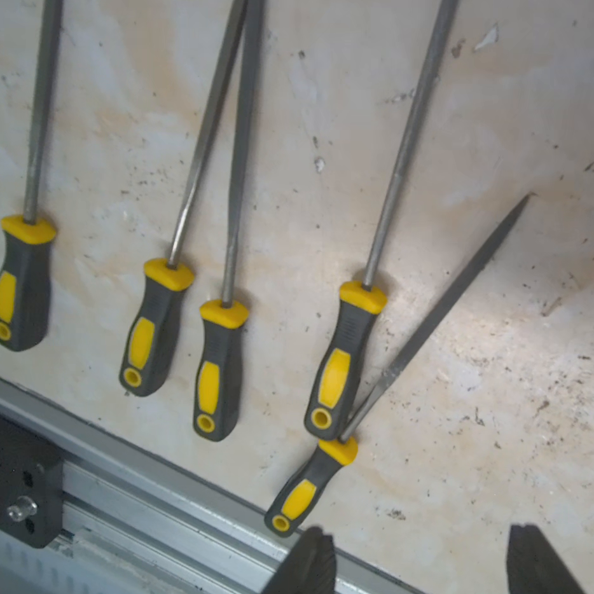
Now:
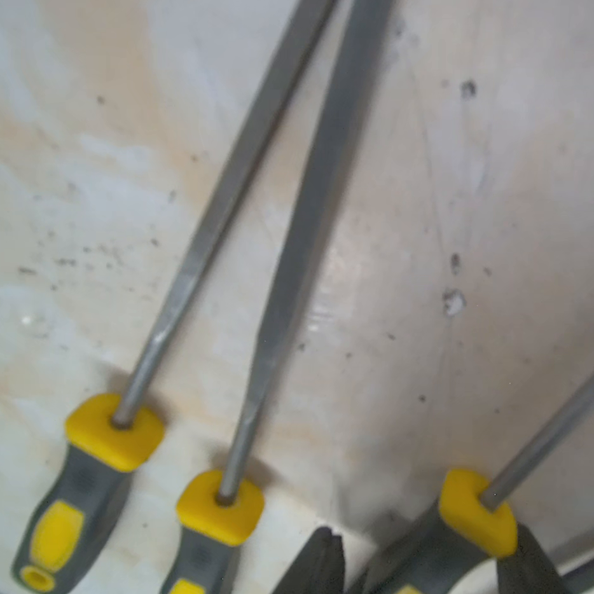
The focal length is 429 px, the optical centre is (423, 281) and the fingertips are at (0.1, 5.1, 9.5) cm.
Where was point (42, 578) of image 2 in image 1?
[135, 376]
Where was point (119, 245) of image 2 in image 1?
[166, 167]
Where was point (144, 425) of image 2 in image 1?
[183, 269]
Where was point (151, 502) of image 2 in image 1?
[190, 334]
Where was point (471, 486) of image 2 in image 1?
[354, 279]
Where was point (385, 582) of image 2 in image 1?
[324, 357]
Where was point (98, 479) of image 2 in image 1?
[162, 299]
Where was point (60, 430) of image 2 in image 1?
[142, 291]
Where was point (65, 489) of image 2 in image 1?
[145, 310]
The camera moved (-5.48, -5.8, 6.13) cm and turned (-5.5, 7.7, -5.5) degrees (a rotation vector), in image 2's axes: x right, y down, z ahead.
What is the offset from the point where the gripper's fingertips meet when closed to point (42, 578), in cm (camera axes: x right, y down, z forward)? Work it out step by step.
Match in image 1: (135, 376)
Lens distortion: small
Corrected for the turn = (135, 376) rotated by (5.5, -7.7, 5.5) degrees = (41, 308)
Parallax in y = 308 − 578 = -270 px
Pixels from centre = 308 − 281 = 27 px
Depth = (focal length × move down − pixels from centre × move ahead) ÷ parallax = (429 × (-5.8) − 27 × 6.13) ÷ (-270) = (-2488.2 − 165.51) ÷ (-270) = -2653.71 ÷ (-270) = 9.8 cm
Right of the camera ≈ -8.8 cm
Down from the camera ≈ 6.4 cm
Offset = (right, down, depth) − fingertips = (-8.8, 6.4, 9.8) − (0.1, 5.1, 9.5) = (-8.9, 1.3, 0.3) cm
Between the fingers? no
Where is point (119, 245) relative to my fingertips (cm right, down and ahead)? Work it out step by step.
Match in image 1: (166, 167)
Lens distortion: small, but non-square pixels can throw off triangulation
Estimated depth ≈ 8.0 cm
Right of the camera = (x − centre x) × depth ÷ focal length = (119 − 423) × 8.0 ÷ 429 = -5.7 cm
Down from the camera = (y − centre y) × depth ÷ focal length = (245 − 281) × 8.0 ÷ 429 = -0.7 cm
Offset = (right, down, depth) − fingertips = (-5.7, -0.7, 8.0) − (0.1, 5.1, 9.5) = (-5.8, -5.8, -1.5) cm
Between the fingers? no
